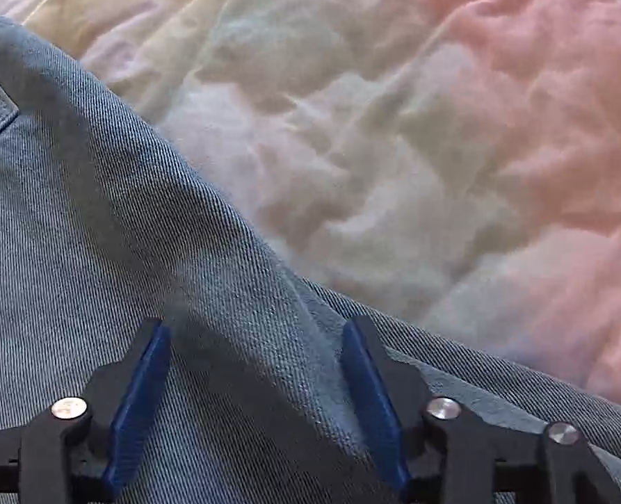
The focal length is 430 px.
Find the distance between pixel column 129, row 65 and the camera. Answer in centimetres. 21.1
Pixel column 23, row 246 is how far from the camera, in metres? 0.121
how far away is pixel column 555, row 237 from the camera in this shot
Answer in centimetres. 16.9
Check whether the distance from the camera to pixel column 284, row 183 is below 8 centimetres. nope
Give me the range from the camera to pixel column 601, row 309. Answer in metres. 0.154
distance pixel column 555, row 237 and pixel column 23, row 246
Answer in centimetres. 21.3
